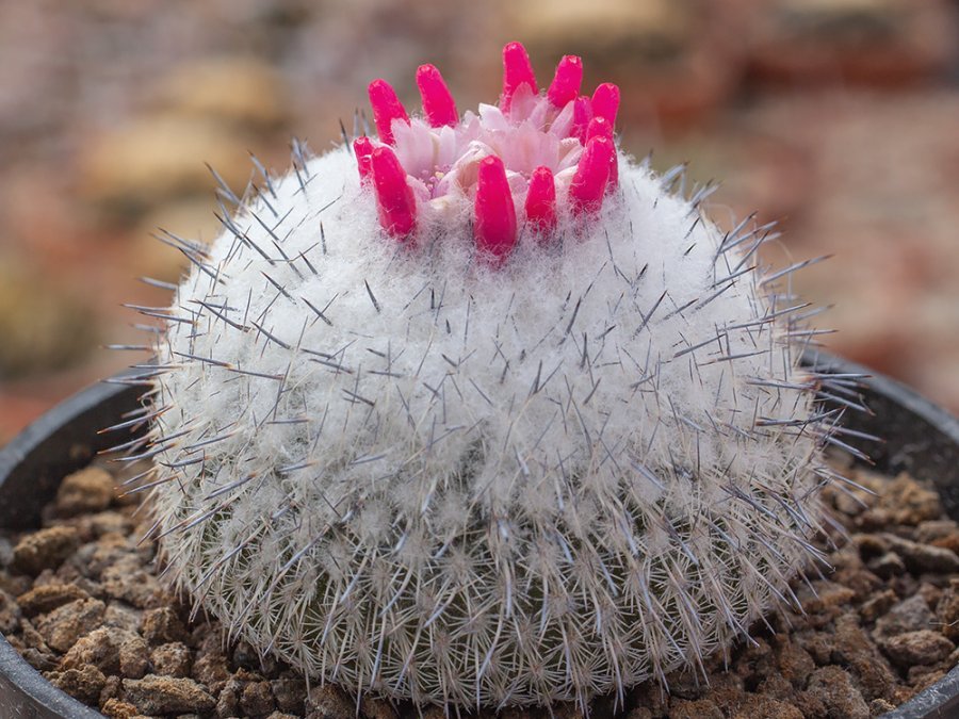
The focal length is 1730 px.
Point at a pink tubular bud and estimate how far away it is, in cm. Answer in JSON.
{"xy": [494, 210], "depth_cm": 20.3}
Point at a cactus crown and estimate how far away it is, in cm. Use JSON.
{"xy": [483, 411], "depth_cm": 19.9}
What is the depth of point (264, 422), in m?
0.206
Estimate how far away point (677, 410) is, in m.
0.205
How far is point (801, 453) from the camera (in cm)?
22.4
